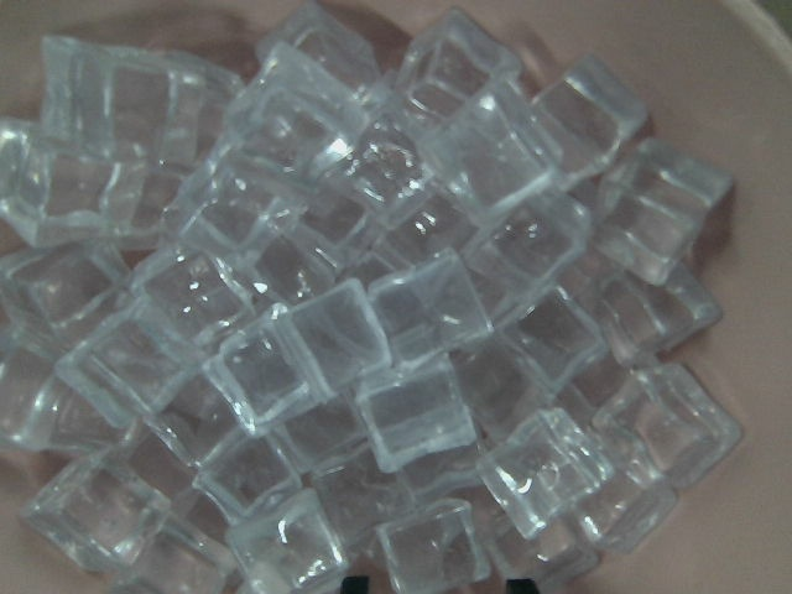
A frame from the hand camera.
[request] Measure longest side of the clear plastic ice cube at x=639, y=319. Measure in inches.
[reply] 1.0 inches
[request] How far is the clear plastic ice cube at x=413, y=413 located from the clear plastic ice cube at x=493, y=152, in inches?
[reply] 2.6 inches
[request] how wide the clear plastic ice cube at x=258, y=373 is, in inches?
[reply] 0.8 inches
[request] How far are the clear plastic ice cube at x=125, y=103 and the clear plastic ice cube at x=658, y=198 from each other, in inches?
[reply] 4.9 inches
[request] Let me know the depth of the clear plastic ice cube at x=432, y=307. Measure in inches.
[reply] 5.5 inches
